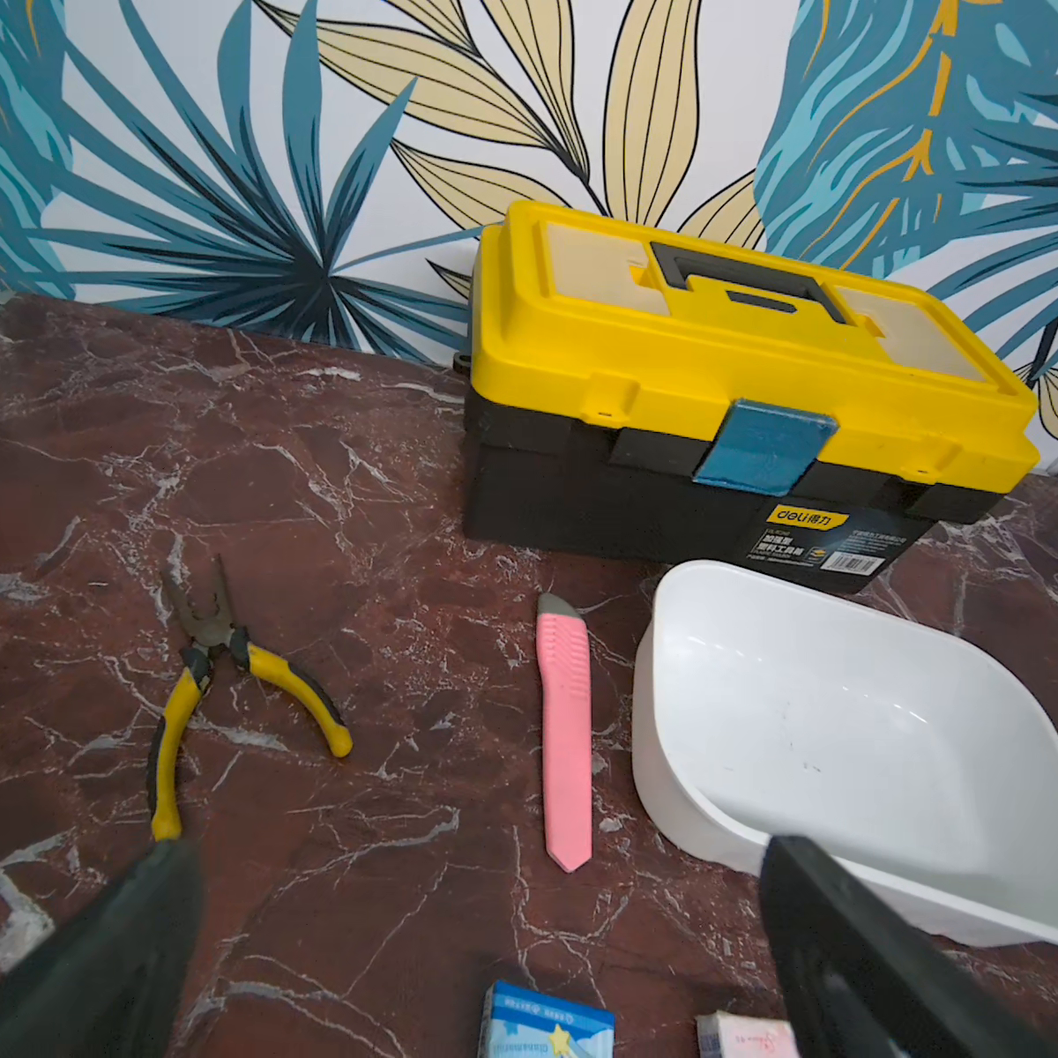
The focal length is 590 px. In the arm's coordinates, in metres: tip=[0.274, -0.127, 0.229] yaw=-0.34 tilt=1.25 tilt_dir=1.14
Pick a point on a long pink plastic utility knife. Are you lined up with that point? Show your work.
Long pink plastic utility knife: at (564, 651)
Where the gripper would land if it went straight down: (351, 1035)
Error right in the image ≈ 0.107 m
Error up in the image ≈ 0.180 m
Image right, in the arm's axes = (cos(yaw), sin(yaw)) = (cos(-0.34), sin(-0.34)) = (0.943, -0.333)
Image up, in the arm's axes = (-sin(yaw), cos(yaw)) = (0.333, 0.943)
Move = error right × image right + error up × image up = 0.107 × (0.943, -0.333) + 0.180 × (0.333, 0.943) = (0.161, 0.134) m
Goal = tip + move = (0.274, -0.127) + (0.161, 0.134) = (0.435, 0.007) m
Length of the move = √(0.161² + 0.134²) = 0.209 m
Lined up (within 0.02 m)? 0.209 ≥ 0.02, so no
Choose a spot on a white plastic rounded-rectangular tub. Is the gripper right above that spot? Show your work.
White plastic rounded-rectangular tub: at (829, 721)
Where the gripper would land if it went straight down: (351, 1035)
Error right in the image ≈ 0.291 m
Error up in the image ≈ 0.156 m
Image right, in the arm's axes = (cos(yaw), sin(yaw)) = (cos(-0.34), sin(-0.34)) = (0.943, -0.333)
Image up, in the arm's axes = (-sin(yaw), cos(yaw)) = (0.333, 0.943)
Move = error right × image right + error up × image up = 0.291 × (0.943, -0.333) + 0.156 × (0.333, 0.943) = (0.326, 0.050) m
Goal = tip + move = (0.274, -0.127) + (0.326, 0.050) = (0.600, -0.077) m
Length of the move = √(0.326² + 0.050²) = 0.330 m
Lined up (within 0.02 m)? 0.330 ≥ 0.02, so no
